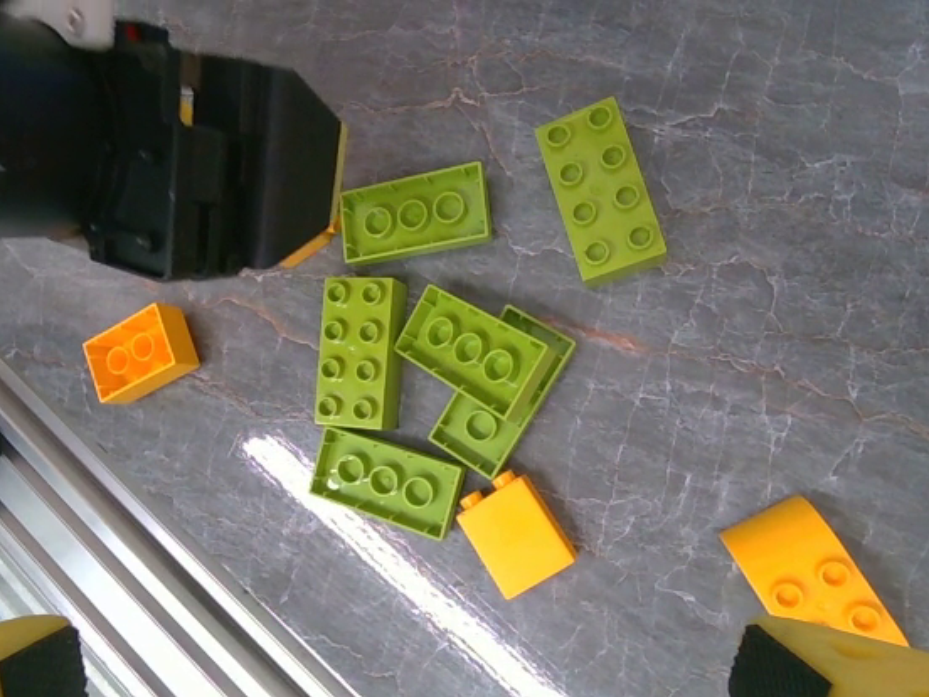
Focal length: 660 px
Is the end effector offset to the right relative to the lime green lego near <357, 391>?
(a) Yes
(b) No
=> a
If the gripper's fingertips can go 30 cm, is the green brick near <596, 180> close enough to reach in a straight line?
(a) Yes
(b) No
=> a
Does the green brick near <596, 180> need to move down or up in the image so that it reaches the lime green lego near <357, 391>?
(a) down
(b) up
=> a
Is the gripper's fingertip position short of the lime green lego near <357, 391> after moving 8 cm forward?
(a) Yes
(b) No
=> a
